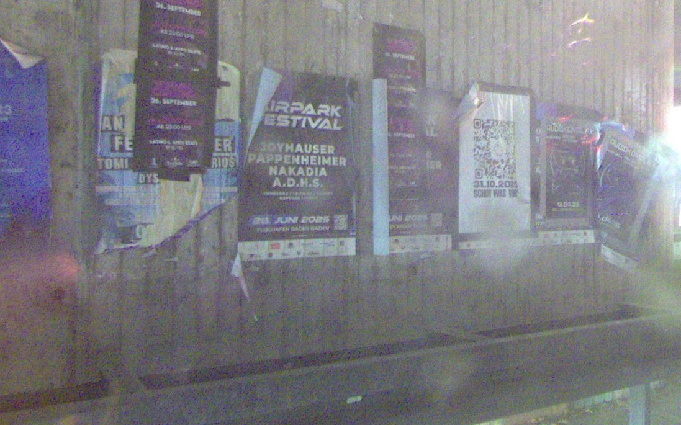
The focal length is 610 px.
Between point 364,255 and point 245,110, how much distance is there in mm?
897

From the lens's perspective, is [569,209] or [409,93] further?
[569,209]

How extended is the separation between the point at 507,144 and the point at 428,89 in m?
0.64

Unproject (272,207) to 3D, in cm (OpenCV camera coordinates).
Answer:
(-30, -2, 280)

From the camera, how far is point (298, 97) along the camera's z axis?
2840 mm

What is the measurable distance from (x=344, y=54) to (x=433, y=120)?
0.62m

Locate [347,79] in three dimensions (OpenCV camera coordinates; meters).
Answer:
(0.04, -0.62, 2.94)

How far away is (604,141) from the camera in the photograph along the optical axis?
12.3 feet

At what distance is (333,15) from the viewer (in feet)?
9.57

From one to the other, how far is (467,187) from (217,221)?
142cm

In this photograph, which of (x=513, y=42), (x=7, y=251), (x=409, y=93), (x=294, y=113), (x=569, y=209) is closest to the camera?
(x=7, y=251)

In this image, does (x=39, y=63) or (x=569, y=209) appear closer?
(x=39, y=63)

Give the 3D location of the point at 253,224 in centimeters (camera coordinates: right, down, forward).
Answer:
(-39, 5, 277)

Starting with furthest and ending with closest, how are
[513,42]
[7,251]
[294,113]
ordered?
[513,42] > [294,113] > [7,251]

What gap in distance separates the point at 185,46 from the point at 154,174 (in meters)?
0.54

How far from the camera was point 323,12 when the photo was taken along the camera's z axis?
9.51 feet

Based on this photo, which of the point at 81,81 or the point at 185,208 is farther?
the point at 185,208

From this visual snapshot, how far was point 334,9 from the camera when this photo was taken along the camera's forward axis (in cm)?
293

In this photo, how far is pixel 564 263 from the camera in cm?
378

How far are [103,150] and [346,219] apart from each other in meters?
1.13

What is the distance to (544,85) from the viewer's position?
12.0ft

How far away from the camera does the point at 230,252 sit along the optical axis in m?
2.69

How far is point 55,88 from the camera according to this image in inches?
93.8
